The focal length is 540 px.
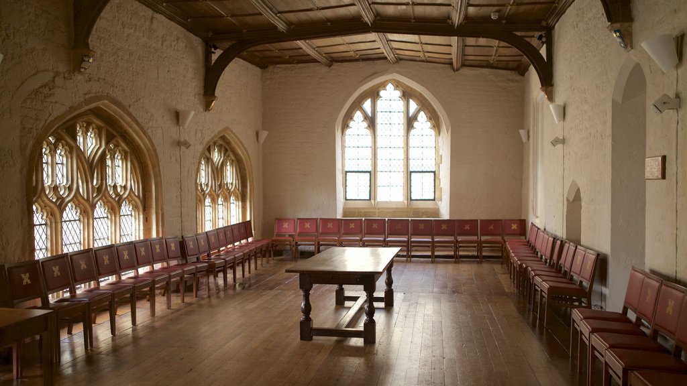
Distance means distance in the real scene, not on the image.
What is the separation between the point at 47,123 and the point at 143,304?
283 centimetres

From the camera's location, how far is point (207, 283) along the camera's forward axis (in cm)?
822

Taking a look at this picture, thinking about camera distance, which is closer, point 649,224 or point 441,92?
point 649,224

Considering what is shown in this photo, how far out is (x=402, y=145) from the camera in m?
13.4

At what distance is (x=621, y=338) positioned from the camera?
157 inches

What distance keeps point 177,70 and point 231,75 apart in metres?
2.36

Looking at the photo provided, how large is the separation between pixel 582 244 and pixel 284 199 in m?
7.33

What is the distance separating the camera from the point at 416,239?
11.7 m

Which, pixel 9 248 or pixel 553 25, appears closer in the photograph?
pixel 9 248

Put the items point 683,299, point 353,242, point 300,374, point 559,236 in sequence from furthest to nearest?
point 353,242 → point 559,236 → point 300,374 → point 683,299

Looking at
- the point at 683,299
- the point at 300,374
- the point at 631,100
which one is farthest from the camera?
the point at 631,100

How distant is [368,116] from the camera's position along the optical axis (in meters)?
13.4

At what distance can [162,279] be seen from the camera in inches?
277

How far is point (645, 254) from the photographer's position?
16.9 ft

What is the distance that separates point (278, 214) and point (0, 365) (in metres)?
8.19

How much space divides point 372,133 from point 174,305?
7355 mm

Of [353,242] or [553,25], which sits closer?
[553,25]

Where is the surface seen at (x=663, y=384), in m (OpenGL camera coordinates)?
(1.87, -1.12, -3.14)

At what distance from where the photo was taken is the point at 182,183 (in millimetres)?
8953

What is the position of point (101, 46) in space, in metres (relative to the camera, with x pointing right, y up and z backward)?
(-3.08, 1.87, -6.85)

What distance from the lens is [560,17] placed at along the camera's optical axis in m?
8.12

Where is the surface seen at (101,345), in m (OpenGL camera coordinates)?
(-2.51, -1.58, -5.58)

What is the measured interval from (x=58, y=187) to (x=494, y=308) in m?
5.80
